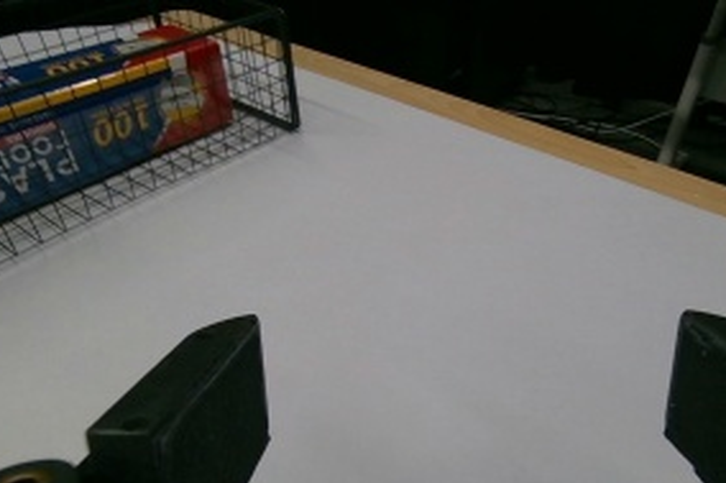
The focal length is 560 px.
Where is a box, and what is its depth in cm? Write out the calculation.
Location: (8, 136)
Edge pixels: (18, 66), (61, 195)
Apparent size = √((61 − 18)² + (195 − 66)²) = 136 px
True size ≈ 7.4 cm
Depth = focal length × true size ÷ apparent size = 560 × 7.4 ÷ 136 = 30.5 cm
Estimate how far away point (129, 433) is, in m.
0.063
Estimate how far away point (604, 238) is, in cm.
31.4
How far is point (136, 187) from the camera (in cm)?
33.1
